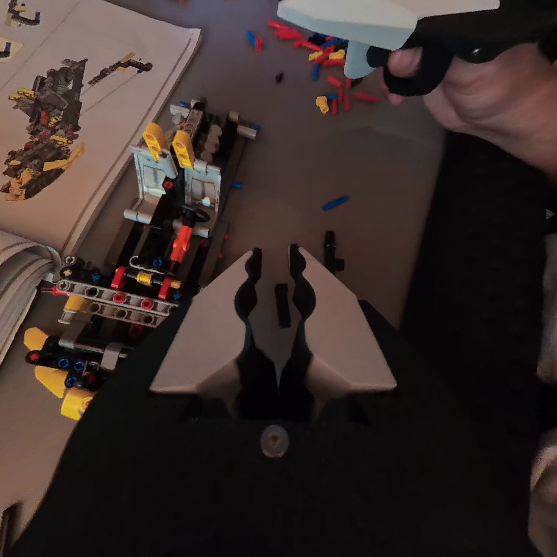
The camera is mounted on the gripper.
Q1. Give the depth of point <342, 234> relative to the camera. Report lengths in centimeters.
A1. 20.0 cm

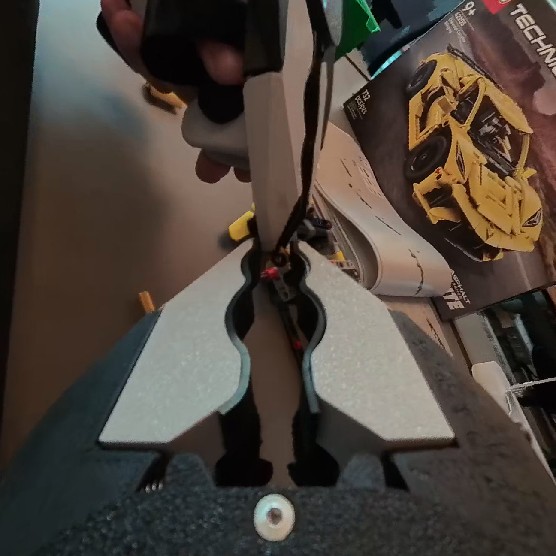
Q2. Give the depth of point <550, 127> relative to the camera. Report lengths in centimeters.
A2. 39.5 cm

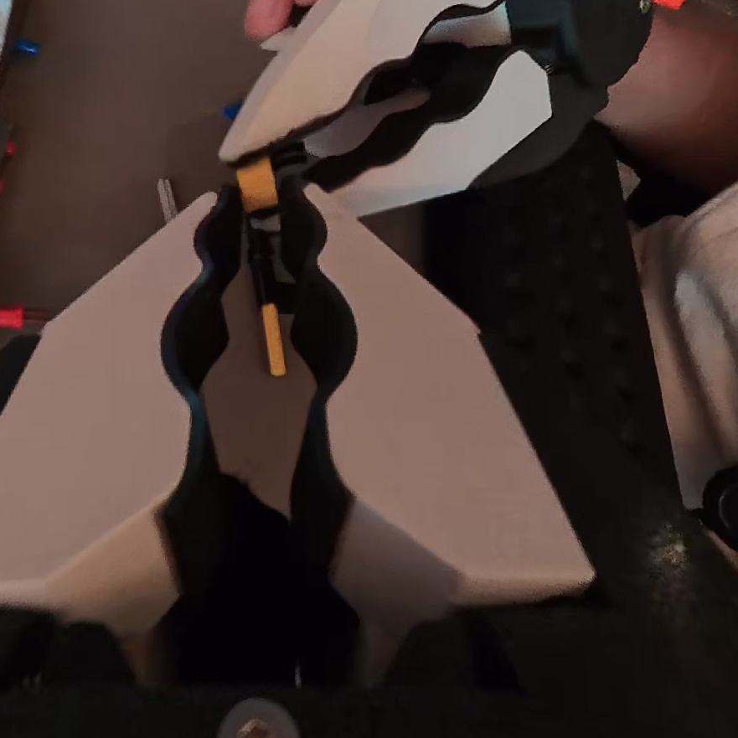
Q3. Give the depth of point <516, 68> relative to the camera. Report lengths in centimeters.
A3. 18.2 cm

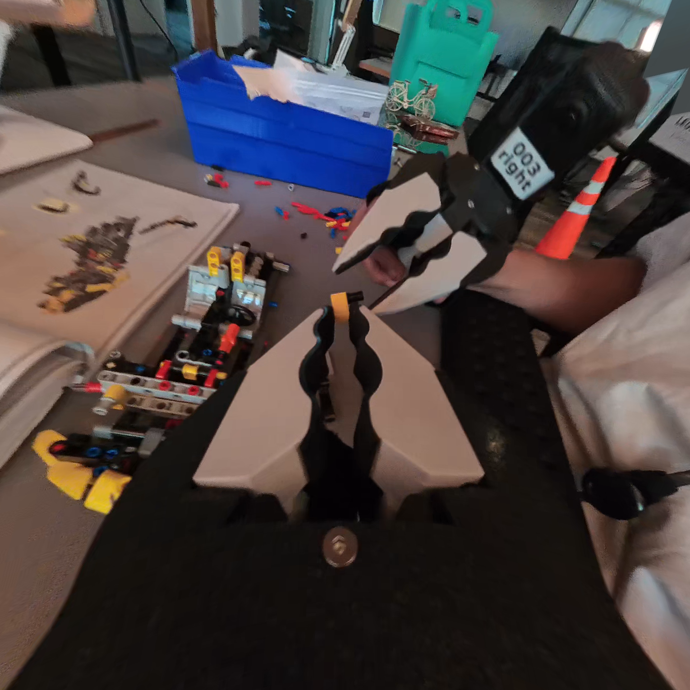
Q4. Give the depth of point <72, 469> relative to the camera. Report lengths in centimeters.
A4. 14.3 cm

